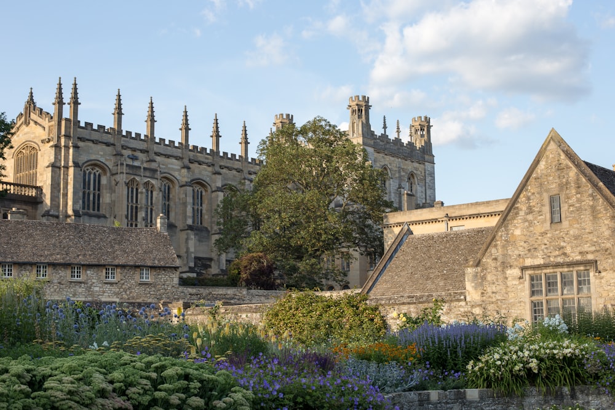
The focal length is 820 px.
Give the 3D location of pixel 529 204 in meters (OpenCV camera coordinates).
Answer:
(5.67, -0.02, 21.02)

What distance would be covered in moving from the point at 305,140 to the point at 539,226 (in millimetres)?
36696

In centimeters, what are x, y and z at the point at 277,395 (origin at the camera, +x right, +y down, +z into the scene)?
(-44, 279, 1202)

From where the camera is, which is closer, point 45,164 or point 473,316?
point 473,316

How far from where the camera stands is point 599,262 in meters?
19.8

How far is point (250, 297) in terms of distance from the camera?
4525cm

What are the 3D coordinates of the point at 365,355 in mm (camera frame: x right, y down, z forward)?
(1102, 2856, 15578)

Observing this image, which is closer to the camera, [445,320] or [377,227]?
[445,320]

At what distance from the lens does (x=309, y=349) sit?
16.0m

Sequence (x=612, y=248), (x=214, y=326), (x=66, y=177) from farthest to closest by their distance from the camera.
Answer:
1. (x=66, y=177)
2. (x=612, y=248)
3. (x=214, y=326)

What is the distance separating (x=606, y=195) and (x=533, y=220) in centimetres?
194

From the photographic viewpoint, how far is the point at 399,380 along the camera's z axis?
14.4 m

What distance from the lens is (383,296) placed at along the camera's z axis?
23.4m

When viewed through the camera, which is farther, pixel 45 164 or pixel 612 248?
pixel 45 164

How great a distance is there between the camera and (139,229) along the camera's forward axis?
4422 centimetres

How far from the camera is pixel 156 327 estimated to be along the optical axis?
1608 centimetres

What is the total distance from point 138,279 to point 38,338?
1008 inches

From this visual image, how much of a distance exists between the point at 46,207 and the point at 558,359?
5373 cm

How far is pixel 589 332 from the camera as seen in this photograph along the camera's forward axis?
17516 millimetres

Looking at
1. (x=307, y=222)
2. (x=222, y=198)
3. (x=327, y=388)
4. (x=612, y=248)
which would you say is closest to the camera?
(x=327, y=388)

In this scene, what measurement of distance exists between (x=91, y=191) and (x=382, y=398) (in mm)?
56034

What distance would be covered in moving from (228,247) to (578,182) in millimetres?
40665

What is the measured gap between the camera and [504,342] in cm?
1570
